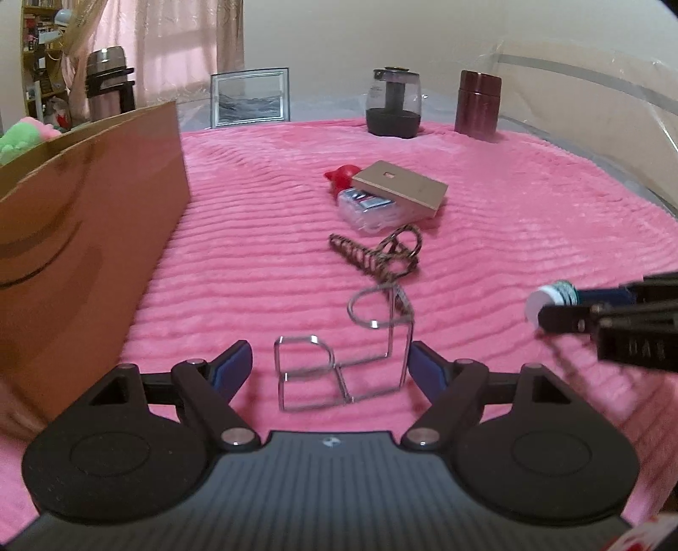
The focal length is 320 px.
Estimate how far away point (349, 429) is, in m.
0.14
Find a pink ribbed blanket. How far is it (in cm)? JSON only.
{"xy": [248, 266], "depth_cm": 25.2}
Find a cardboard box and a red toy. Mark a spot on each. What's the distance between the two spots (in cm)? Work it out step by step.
Cardboard box: pixel (382, 179), depth: about 31.1 cm
Red toy: pixel (340, 179), depth: about 34.4 cm
Offset across the image: about 4.3 cm
Depth offset = 34.4 - 31.1 = 3.3 cm
Distance = sqrt(offset across the image^2 + depth offset^2) = sqrt(4.3^2 + 3.3^2) = 5.4 cm
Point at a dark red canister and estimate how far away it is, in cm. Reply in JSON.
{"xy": [479, 100], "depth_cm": 63.4}
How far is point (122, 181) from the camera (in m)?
0.19
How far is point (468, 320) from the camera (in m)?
0.20
